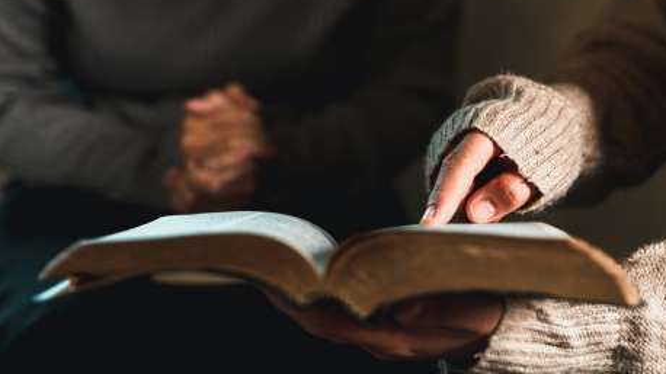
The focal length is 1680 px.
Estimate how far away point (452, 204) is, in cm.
91.8
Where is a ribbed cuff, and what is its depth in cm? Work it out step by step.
Position in the image: (519, 133)
Edge pixels: (457, 111), (582, 154)
Span in the image = √((582 − 457)² + (154 − 111)²) = 132 px
Actual span ≈ 7.7 cm
Depth = focal length × actual span ÷ span in the image = 1680 × 7.7 ÷ 132 = 98.0 cm
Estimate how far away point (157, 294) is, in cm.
117.2
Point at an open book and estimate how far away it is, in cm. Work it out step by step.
Position in the image: (349, 259)
Edge pixels: (61, 255), (620, 268)
Span in the image = √((620 − 61)² + (268 − 255)²) = 559 px
Actual span ≈ 26.7 cm
Depth = focal length × actual span ÷ span in the image = 1680 × 26.7 ÷ 559 = 80.2 cm
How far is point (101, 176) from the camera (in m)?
1.396
